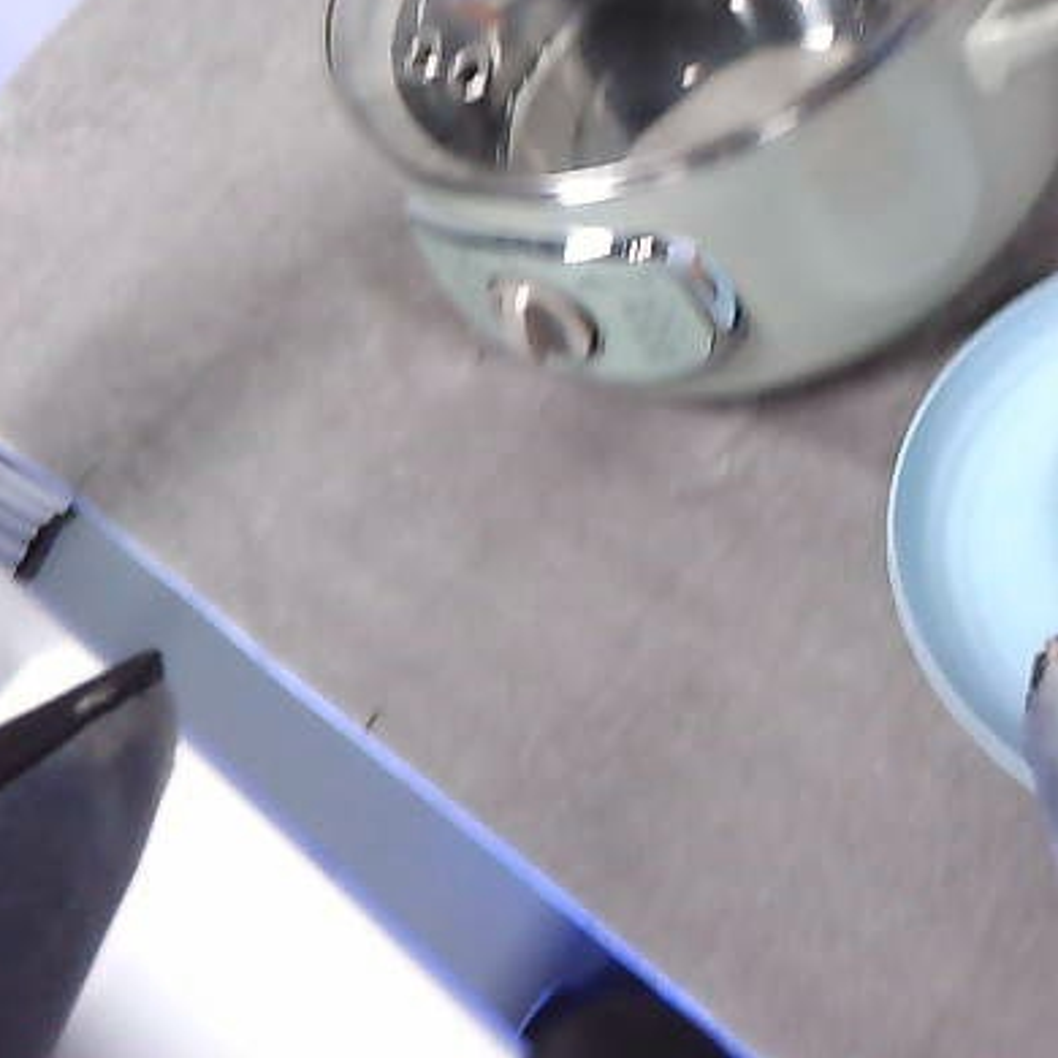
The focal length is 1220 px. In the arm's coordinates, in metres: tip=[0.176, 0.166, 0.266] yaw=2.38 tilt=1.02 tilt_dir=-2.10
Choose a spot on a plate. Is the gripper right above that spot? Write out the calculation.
Plate: pixel (1018, 481)
Where the gripper would land: (925, 1056)
Offset right in the picture ≈ 0.055 m
Offset up in the picture ≈ 0.163 m
Picture right, in the arm's axes = (cos(yaw), sin(yaw)) = (cos(2.38), sin(2.38)) = (-0.724, 0.690)
Picture up, in the arm's axes = (-sin(yaw), cos(yaw)) = (-0.690, -0.724)
Move = offset right * picture right + offset up * picture up = 0.055 * (-0.724, 0.690) + 0.163 * (-0.690, -0.724) = (-0.152, -0.080) m
Target = tip + move = (0.176, 0.166) + (-0.152, -0.080) = (0.024, 0.086) m
Distance to move = sqrt((-0.152)^2 + (-0.080)^2) = 0.172 m
Lined up (within 0.02 m)? 0.172 >= 0.02, so no
